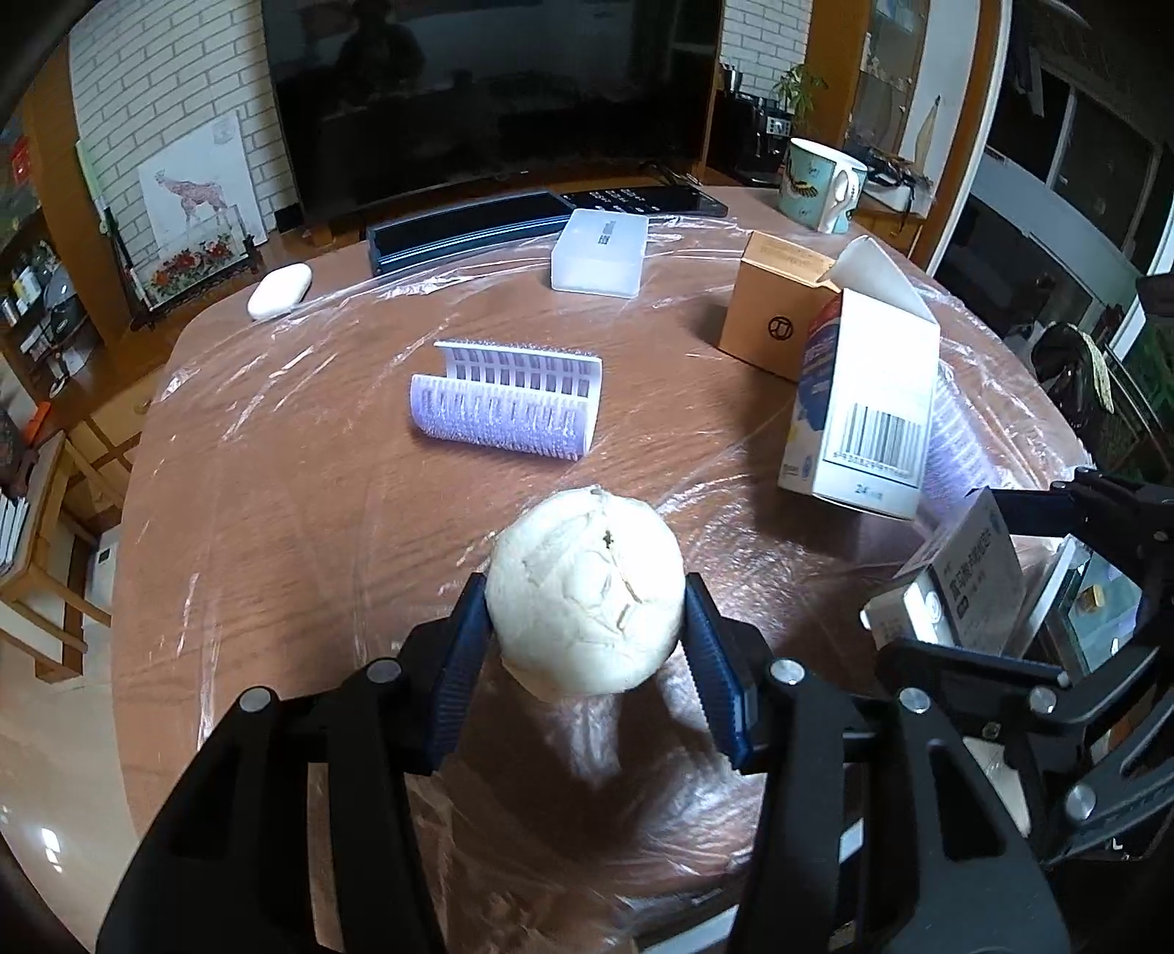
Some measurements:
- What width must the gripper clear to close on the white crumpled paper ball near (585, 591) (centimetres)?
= 4.9
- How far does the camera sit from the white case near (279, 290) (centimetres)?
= 24.5
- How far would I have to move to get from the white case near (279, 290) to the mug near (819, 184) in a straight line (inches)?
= 18.3
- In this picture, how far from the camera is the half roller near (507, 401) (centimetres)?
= 15.8
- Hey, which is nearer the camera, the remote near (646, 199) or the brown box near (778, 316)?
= brown box
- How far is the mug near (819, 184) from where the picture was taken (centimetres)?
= 31.4
